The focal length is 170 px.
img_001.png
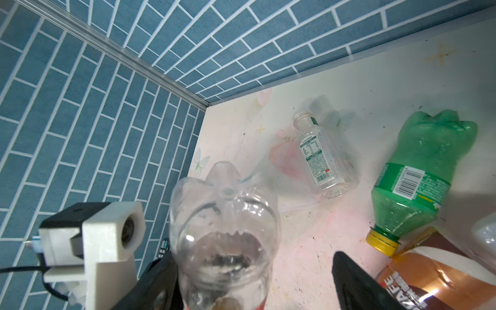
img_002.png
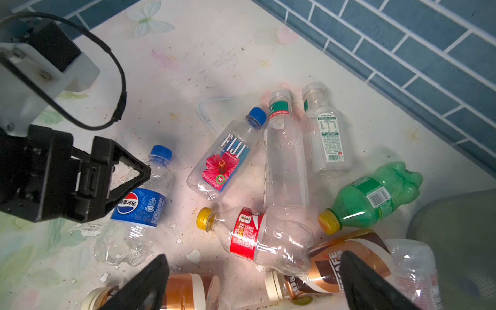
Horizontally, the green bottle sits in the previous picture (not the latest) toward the right.
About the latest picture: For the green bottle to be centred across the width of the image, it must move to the left.
